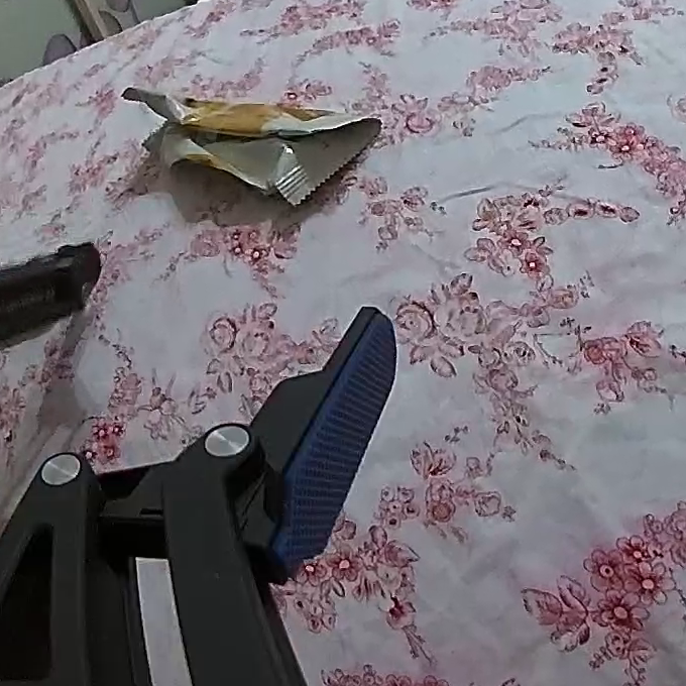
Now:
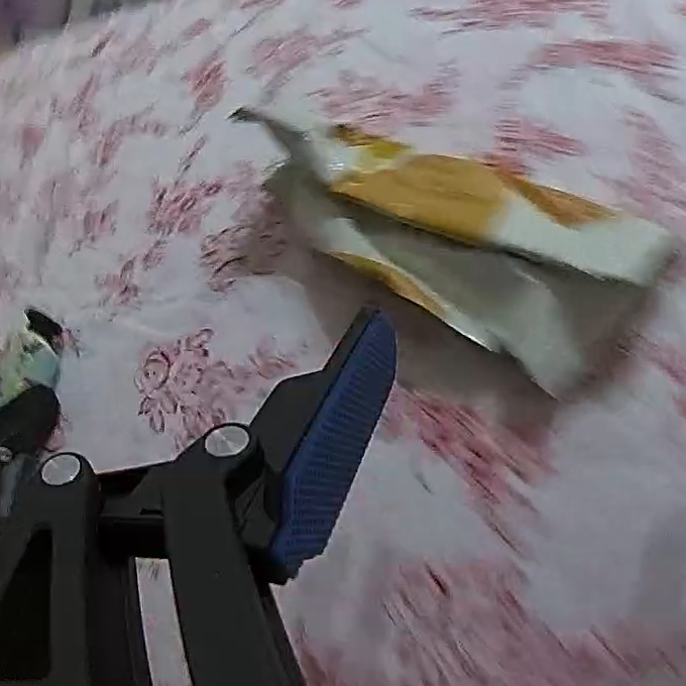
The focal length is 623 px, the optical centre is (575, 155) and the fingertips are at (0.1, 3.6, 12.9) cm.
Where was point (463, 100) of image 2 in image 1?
[266, 78]
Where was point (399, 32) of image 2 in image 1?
[231, 47]
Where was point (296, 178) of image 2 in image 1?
[162, 132]
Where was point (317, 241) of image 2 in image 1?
[175, 160]
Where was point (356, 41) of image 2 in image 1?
[203, 58]
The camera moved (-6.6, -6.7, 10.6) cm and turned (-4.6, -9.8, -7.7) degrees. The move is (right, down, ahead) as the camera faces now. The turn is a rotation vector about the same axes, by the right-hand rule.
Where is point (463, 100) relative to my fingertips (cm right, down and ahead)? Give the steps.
In image 1: (266, 78)
Lens distortion: too large to triangulate
Depth by eye ≈ 22.9 cm
Right of the camera = (x - centre x) * depth / focal length = (463 - 575) * 22.9 / 623 = -4.1 cm
Down from the camera = (y - centre y) * depth / focal length = (100 - 155) * 22.9 / 623 = -2.0 cm
Offset = (right, down, depth) - fingertips = (-4.1, -2.0, 22.9) - (0.1, 3.6, 12.9) = (-4.2, -5.6, 10.0) cm
Would closing now pinch that exact spot? no
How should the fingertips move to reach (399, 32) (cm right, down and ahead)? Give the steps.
In image 1: (231, 47)
Lens distortion: too large to triangulate
Depth by eye ≈ 26.9 cm
Right of the camera ≈ -7.9 cm
Down from the camera ≈ -5.5 cm
Offset = (right, down, depth) - fingertips = (-7.9, -5.5, 26.9) - (0.1, 3.6, 12.9) = (-8.0, -9.1, 14.0) cm
Would closing now pinch that exact spot? no
